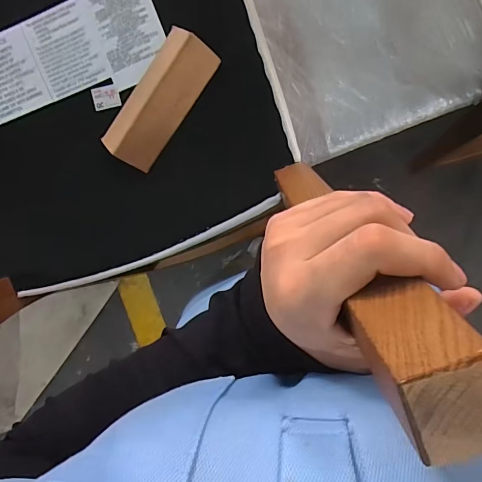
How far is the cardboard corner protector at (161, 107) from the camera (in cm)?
43.3
